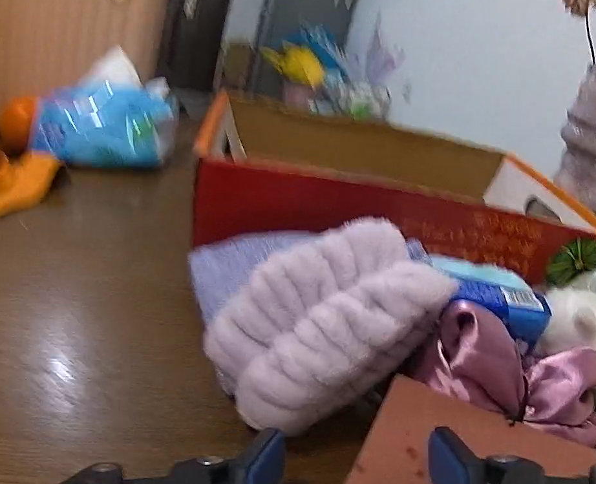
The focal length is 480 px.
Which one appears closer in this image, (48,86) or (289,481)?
(289,481)

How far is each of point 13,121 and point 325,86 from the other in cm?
207.9

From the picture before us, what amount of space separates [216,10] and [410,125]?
3.22m

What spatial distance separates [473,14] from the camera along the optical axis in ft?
4.98

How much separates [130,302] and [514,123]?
128.0 cm

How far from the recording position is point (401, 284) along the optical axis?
0.19 metres

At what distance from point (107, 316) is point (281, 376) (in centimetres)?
12.0

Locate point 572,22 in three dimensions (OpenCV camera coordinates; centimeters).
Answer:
(68.2, -60.9, 102.7)

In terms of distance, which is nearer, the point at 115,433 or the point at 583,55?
the point at 115,433

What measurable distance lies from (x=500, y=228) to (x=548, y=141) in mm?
972

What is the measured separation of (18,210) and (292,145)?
283 millimetres

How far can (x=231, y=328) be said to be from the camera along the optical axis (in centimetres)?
18.9

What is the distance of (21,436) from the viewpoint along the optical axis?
164mm

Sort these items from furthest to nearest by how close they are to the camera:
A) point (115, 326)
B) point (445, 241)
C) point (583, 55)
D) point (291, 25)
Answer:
point (291, 25) → point (583, 55) → point (445, 241) → point (115, 326)

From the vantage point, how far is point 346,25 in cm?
293.6

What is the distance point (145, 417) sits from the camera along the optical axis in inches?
7.43

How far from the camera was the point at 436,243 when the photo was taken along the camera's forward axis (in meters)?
0.32

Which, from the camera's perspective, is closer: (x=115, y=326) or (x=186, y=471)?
(x=186, y=471)

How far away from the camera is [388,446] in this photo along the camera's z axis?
0.15 meters

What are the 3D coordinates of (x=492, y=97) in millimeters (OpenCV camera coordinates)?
(587, -471, 1385)

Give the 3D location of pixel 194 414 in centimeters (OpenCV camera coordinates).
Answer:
(-4.6, 7.2, 19.6)

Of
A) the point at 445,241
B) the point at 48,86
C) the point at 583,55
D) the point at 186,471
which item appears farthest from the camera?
the point at 583,55

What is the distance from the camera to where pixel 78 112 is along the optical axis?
1.365ft
